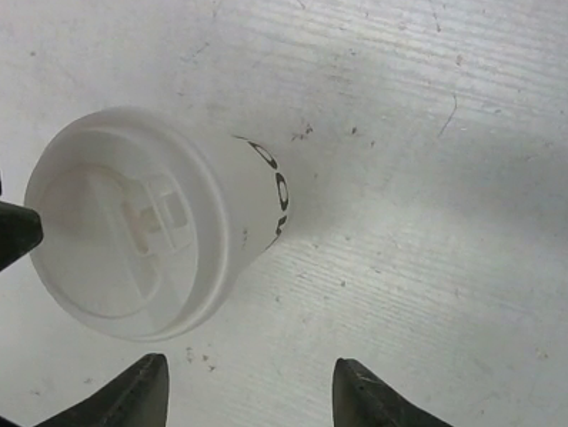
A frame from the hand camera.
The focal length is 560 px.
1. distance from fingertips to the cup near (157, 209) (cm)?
roughly 7 centimetres
